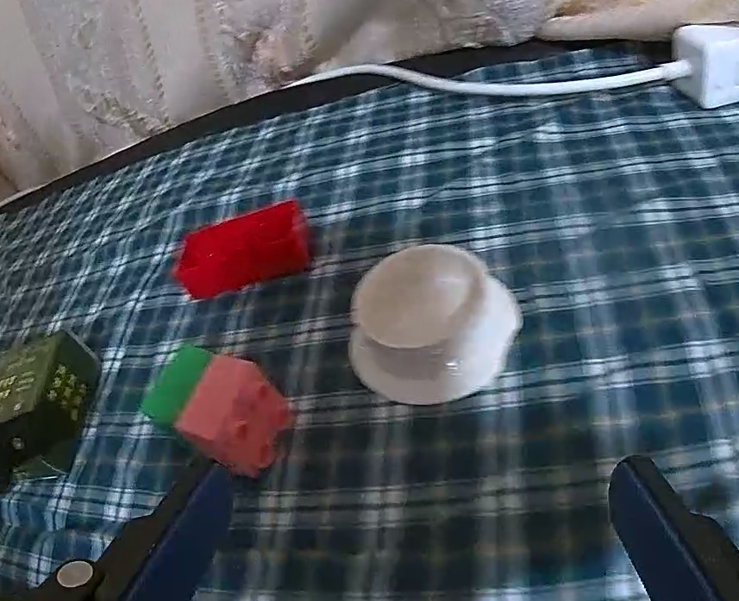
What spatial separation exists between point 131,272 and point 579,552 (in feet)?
0.929

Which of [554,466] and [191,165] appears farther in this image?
[191,165]

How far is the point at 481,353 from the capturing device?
181 millimetres

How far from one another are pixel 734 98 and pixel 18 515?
1.468 ft

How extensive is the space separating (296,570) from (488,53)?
34.0cm

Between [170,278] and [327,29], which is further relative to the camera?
[327,29]

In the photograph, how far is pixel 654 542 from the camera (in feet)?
0.260

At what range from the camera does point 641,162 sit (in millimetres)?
234

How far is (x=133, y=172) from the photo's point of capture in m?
0.416

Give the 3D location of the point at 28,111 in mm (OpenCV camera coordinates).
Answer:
(-334, -182, 416)

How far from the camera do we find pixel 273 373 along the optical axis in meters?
0.215

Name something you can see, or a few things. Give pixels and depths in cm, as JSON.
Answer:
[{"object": "green box", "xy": [38, 391], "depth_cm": 20.4}]

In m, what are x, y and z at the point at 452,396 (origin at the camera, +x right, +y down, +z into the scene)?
(0.028, 0.033, 0.181)

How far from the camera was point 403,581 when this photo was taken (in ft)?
0.465

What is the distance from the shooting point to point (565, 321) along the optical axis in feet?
0.614

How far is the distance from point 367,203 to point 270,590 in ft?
0.623

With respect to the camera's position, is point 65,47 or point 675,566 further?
point 65,47

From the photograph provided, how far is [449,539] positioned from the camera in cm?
14.7
